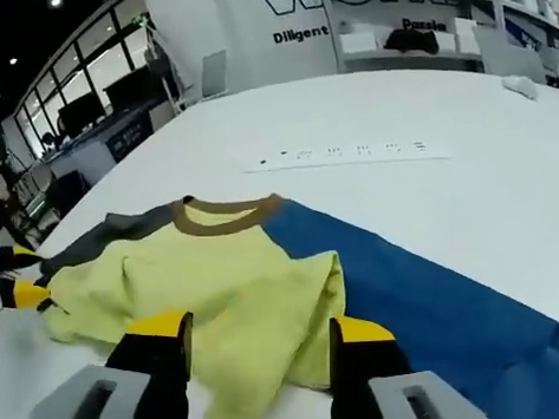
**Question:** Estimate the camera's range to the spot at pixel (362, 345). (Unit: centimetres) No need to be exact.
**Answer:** ~7 cm

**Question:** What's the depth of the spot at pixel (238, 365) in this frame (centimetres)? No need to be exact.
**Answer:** ~13 cm

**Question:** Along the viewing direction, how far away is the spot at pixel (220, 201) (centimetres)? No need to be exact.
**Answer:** ~31 cm

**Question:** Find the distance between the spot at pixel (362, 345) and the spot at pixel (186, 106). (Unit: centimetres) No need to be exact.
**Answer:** ~255 cm

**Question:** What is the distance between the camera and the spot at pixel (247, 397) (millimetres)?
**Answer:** ~115 mm

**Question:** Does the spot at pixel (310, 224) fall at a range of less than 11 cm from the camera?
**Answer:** Nope

